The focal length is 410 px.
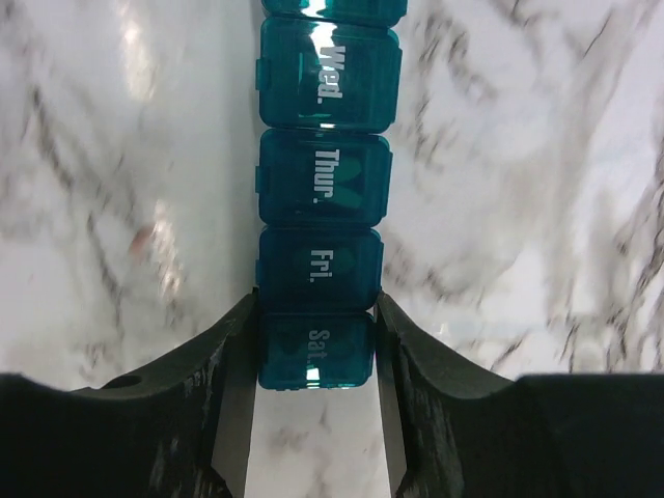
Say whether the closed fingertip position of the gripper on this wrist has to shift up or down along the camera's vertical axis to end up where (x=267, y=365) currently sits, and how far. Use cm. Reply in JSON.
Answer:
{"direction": "down", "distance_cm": 1.8}

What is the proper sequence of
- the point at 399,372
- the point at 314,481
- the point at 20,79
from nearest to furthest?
the point at 399,372 < the point at 20,79 < the point at 314,481

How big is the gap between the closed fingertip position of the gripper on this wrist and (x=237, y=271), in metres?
0.03

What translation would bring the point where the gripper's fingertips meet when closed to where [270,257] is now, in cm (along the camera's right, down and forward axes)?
(-1.4, -1.8, -2.2)

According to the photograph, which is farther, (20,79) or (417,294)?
(417,294)

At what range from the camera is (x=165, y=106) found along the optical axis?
13.1cm

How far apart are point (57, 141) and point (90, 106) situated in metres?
0.02

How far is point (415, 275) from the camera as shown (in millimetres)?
164

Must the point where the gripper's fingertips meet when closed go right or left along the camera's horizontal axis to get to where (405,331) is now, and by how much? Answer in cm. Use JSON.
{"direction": "right", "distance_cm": 2.4}

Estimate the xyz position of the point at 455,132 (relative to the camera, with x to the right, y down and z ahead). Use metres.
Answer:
(0.044, -0.043, 0.148)

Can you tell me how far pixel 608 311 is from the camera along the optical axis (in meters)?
0.18

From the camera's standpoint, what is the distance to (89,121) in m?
0.13

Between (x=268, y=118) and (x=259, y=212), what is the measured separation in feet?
0.09

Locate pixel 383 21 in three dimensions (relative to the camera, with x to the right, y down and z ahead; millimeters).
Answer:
(14, -64, 113)

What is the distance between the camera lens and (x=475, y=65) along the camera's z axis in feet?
0.46

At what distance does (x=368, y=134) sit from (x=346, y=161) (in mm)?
11

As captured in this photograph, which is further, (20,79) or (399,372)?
(20,79)

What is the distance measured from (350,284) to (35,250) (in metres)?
0.11

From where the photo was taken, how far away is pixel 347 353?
0.452 feet

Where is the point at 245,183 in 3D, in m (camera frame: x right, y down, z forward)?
(-0.031, -0.024, 0.142)

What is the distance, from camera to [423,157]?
0.15m

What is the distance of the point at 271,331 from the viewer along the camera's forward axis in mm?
132

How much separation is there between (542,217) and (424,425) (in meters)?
0.12

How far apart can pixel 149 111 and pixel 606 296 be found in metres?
0.20

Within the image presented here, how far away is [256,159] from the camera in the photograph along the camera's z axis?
0.14m

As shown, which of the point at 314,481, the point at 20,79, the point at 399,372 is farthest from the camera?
the point at 314,481
